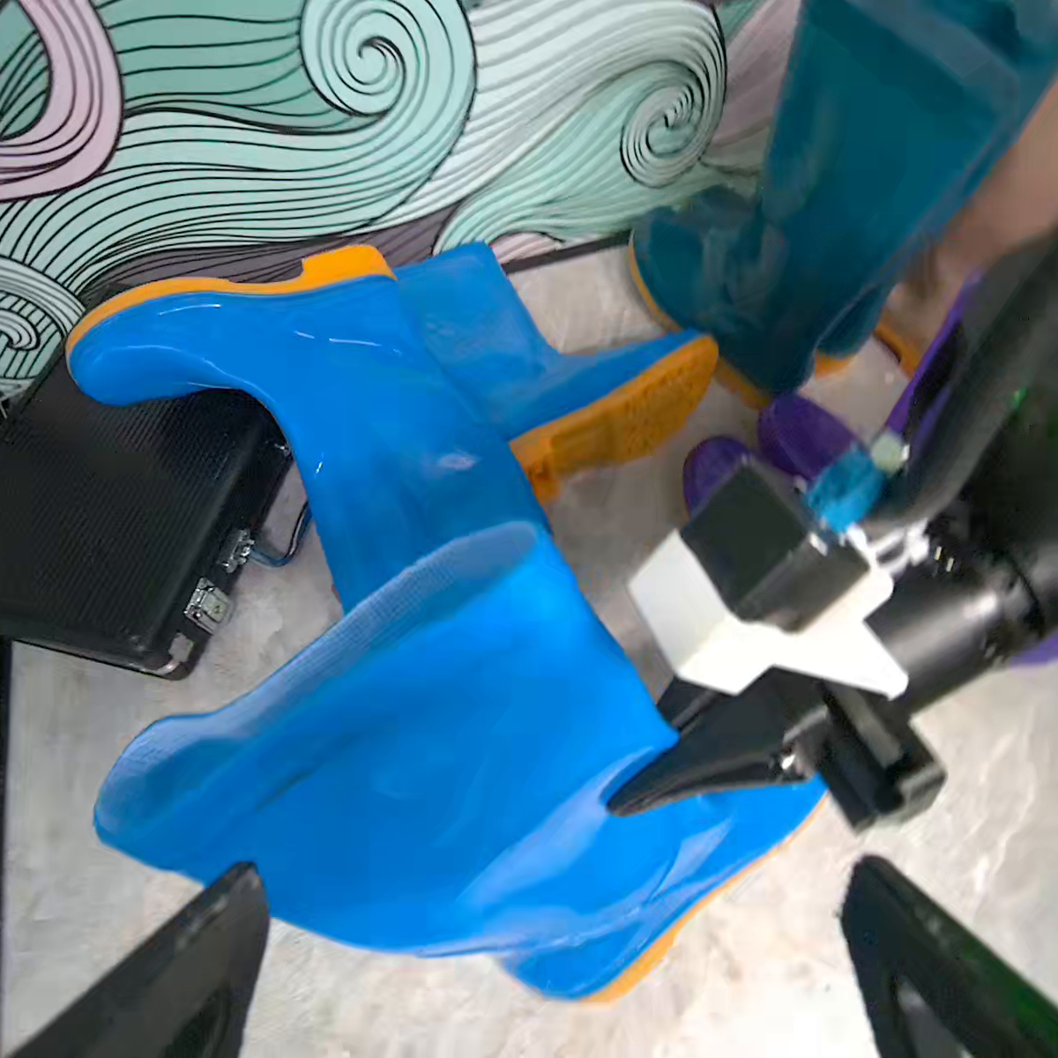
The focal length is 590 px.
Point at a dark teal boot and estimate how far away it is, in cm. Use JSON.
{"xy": [917, 82], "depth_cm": 34.3}
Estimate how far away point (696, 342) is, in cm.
48.7
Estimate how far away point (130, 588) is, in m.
0.415
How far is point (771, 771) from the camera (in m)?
0.197
